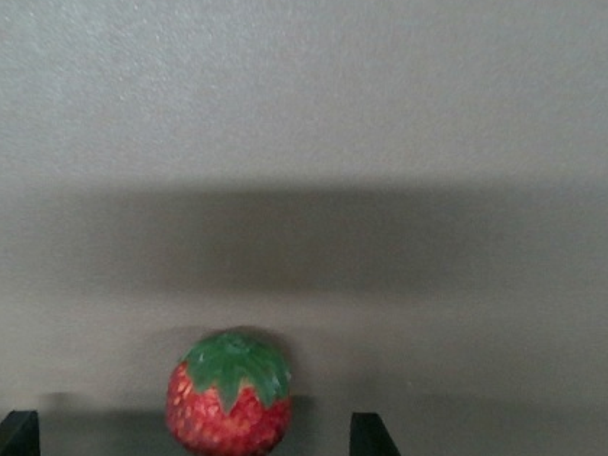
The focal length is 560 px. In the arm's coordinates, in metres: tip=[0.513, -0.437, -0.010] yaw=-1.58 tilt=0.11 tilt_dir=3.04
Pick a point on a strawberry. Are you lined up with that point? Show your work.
Strawberry: pixel (228, 398)
Spot straight below the gripper: (195, 428)
Offset right in the picture ≈ 0.010 m
Offset up in the picture ≈ 0.021 m
Picture right, in the arm's axes = (cos(yaw), sin(yaw)) = (cos(-1.58), sin(-1.58)) = (-0.009, -1.000)
Picture up, in the arm's axes = (-sin(yaw), cos(yaw)) = (1.000, -0.009)
Move = offset right * picture right + offset up * picture up = 0.010 * (-0.009, -1.000) + 0.021 * (1.000, -0.009) = (0.021, -0.010) m
New position = tip + move = (0.513, -0.437) + (0.021, -0.010) = (0.534, -0.447) m
Length of the move = sqrt(0.021^2 + (-0.010)^2) = 0.023 m
Lined up (within 0.02 m)? 0.023 >= 0.02, so no
